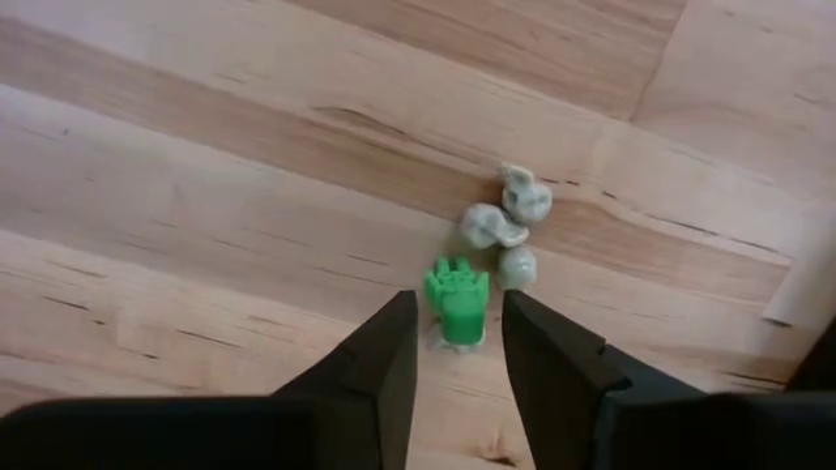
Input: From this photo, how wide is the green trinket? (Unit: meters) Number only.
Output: 0.018
